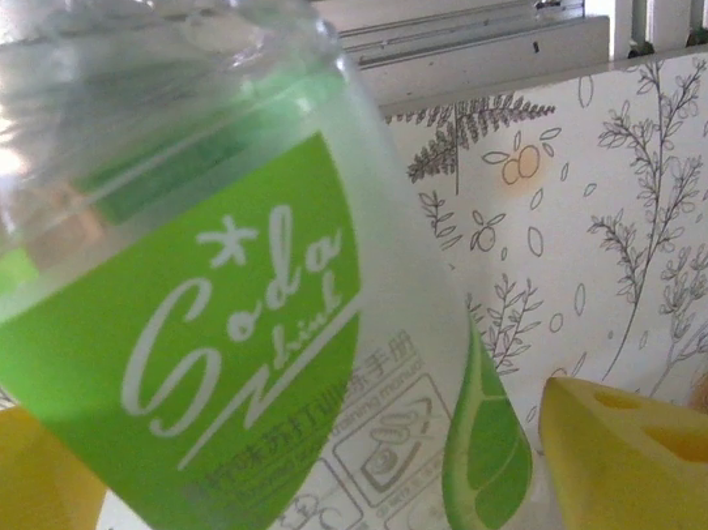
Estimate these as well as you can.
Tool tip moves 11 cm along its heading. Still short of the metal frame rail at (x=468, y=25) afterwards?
No.
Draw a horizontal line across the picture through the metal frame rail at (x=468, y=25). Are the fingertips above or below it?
Below.
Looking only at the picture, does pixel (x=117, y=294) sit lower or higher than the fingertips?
Higher.
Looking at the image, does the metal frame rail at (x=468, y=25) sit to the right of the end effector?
Yes.
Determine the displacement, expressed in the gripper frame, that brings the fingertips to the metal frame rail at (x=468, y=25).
Right: 4.0 cm, then up: 6.0 cm, then forward: 7.8 cm.
